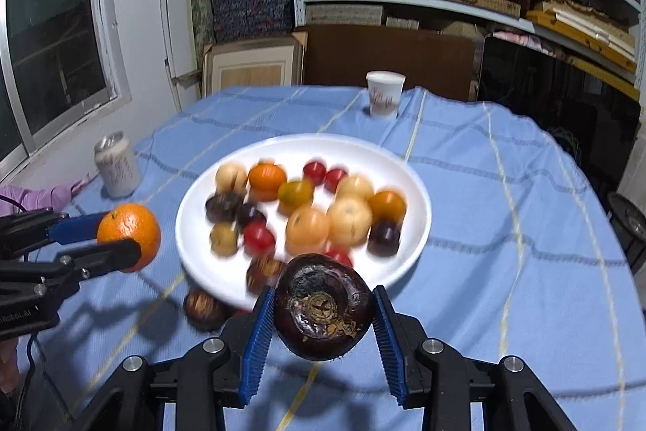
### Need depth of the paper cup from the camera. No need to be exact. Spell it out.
Forty-five centimetres

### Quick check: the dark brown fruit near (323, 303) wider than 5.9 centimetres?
No

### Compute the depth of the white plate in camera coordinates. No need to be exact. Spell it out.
Twenty-three centimetres

